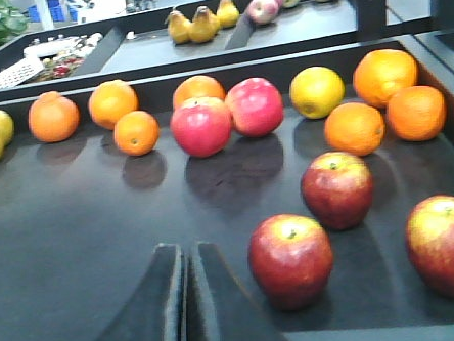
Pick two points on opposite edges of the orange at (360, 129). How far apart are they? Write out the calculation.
Actual size: about 7.5 cm
Opposite edges: (324, 129), (383, 129)
Apparent size = 383 - 324 = 59 px
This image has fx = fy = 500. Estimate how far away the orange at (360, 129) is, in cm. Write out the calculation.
Depth = focal length * actual size / apparent size = 500 * 7.5 / 59 = 63.6 cm
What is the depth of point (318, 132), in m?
0.795
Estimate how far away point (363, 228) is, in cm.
55.0
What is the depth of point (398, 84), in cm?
77.0
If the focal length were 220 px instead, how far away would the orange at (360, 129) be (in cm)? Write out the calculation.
Depth = focal length * actual size / apparent size = 220 * 7.5 / 59 = 28.0 cm
